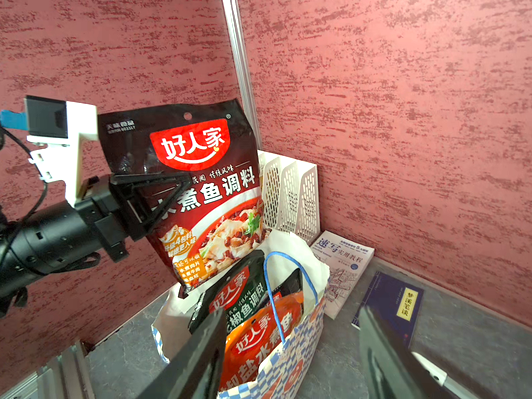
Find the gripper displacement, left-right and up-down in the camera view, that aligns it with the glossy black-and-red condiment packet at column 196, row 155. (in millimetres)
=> Slide 121 millimetres to the left and 4 millimetres up.
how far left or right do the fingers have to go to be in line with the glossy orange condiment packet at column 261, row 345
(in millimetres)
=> Best guess: 48 millimetres to the left.
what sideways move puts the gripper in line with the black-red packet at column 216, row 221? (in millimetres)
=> It comes to 106 millimetres to the left.
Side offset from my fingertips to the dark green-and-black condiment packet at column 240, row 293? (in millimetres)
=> Approximately 104 millimetres to the left.
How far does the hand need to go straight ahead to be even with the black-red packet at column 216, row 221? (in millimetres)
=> 205 millimetres or so.
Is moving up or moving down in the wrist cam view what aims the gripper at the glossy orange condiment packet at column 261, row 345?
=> That's a move down.
